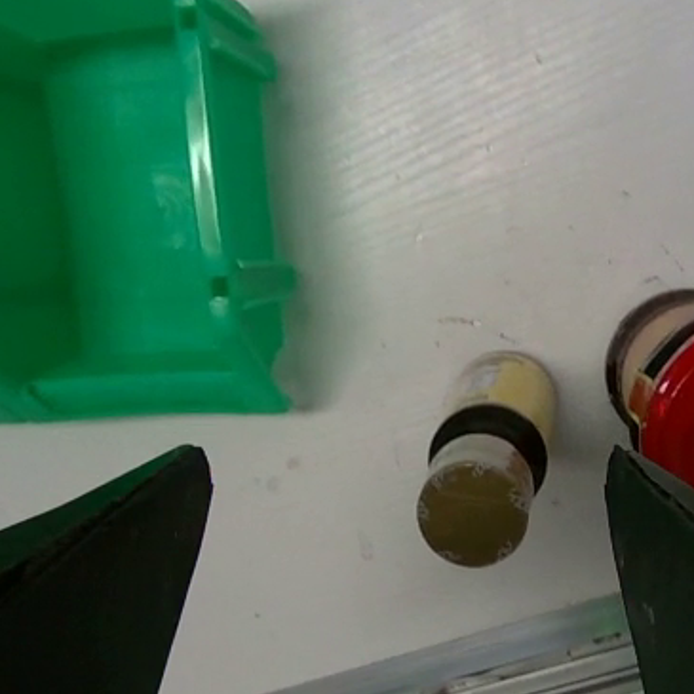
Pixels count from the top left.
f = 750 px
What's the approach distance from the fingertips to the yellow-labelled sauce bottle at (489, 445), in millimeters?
About 31 millimeters.

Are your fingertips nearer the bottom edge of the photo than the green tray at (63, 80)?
Yes.

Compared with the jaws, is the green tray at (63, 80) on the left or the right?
Confirmed: left.

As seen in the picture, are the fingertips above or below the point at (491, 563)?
The fingertips appear above the point at (491, 563) in the picture.

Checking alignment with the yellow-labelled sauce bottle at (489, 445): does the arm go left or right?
That's right.

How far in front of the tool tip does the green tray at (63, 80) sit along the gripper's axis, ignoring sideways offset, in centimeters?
23.1 centimeters along the approach axis.

